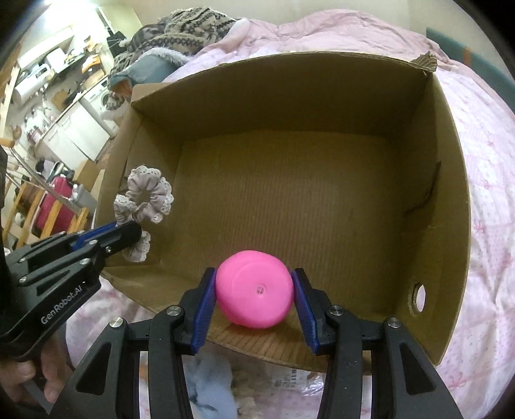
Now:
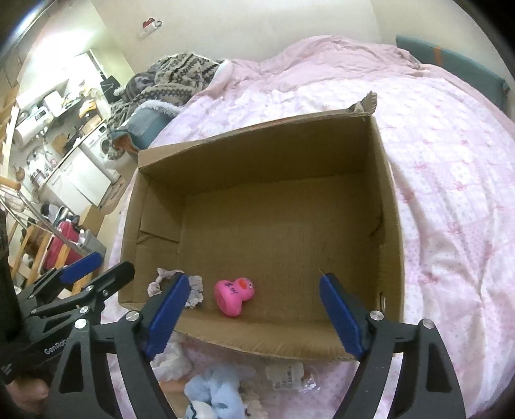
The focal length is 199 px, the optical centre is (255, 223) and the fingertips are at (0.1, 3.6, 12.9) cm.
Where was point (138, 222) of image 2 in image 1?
[122, 166]
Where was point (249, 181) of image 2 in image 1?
[264, 126]
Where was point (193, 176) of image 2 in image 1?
[197, 113]
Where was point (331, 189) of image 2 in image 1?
[363, 150]
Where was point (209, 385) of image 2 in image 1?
[195, 380]
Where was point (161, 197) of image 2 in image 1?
[155, 138]
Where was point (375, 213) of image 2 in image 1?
[421, 186]
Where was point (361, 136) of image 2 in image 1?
[413, 93]
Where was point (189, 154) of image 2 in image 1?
[193, 84]
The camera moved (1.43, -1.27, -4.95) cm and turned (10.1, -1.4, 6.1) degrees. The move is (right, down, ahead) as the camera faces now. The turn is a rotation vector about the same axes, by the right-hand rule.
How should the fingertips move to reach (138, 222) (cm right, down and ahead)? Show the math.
Match in image 1: (122, 166)
Lens distortion: too large to triangulate
Depth ≈ 23.0 cm
Right of the camera ≈ -15.6 cm
Down from the camera ≈ -0.2 cm
From the fingertips = (right, down, depth) − fingertips = (-15.6, -0.2, 23.0) − (0.1, 3.6, 12.9) = (-15.7, -3.8, 10.1) cm
Between the fingers? no
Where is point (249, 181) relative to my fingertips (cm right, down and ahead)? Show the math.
Match in image 1: (264, 126)
Lens distortion: too large to triangulate
Depth ≈ 26.3 cm
Right of the camera ≈ -0.9 cm
Down from the camera ≈ -5.7 cm
From the fingertips = (right, down, depth) − fingertips = (-0.9, -5.7, 26.3) − (0.1, 3.6, 12.9) = (-1.0, -9.3, 13.4) cm
Between the fingers? no
